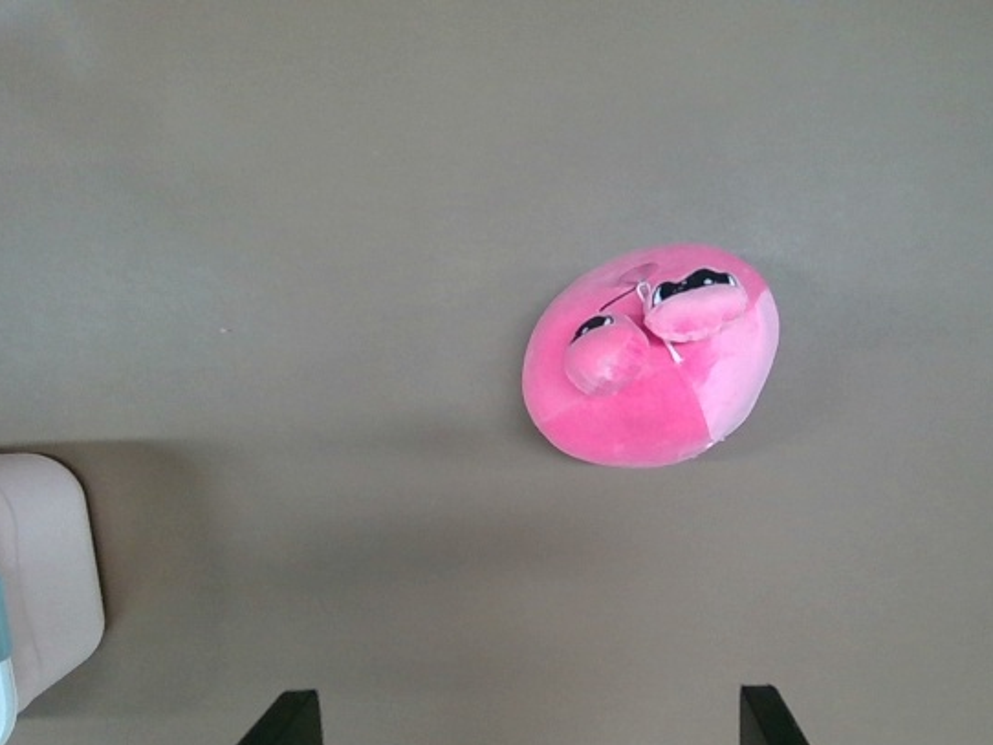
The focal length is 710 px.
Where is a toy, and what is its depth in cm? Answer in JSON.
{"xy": [651, 356], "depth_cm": 42.6}
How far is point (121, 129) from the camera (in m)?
0.571
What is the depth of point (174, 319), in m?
0.594
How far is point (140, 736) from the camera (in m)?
0.659
